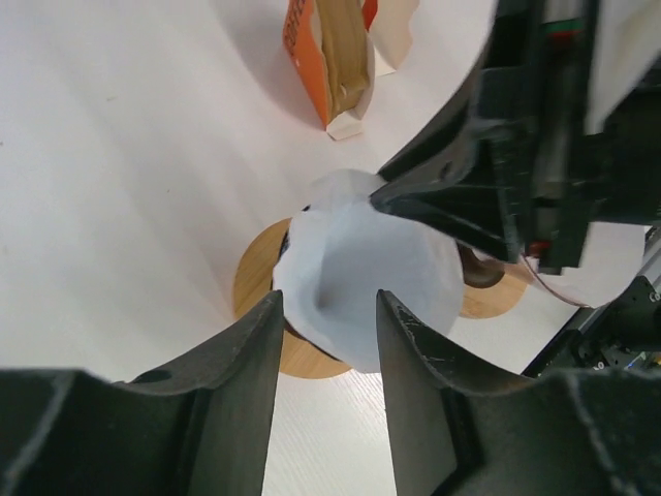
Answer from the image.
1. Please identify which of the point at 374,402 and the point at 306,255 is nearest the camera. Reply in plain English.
Pretty sure it's the point at 306,255.
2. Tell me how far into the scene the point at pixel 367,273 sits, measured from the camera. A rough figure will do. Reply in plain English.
26 cm or so.
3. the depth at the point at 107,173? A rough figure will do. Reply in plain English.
Somewhere near 40 cm.
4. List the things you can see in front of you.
orange box, thin white item, round tan pieces, black grippers, white tabletop
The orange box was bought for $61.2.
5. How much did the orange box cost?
The orange box cost $61.2.
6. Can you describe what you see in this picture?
Black gripper fingers reach over a white tabletop where a thin white item sits above round tan pieces, with another black gripper at the right and an open box at the top.
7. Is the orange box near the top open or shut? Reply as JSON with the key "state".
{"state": "open"}
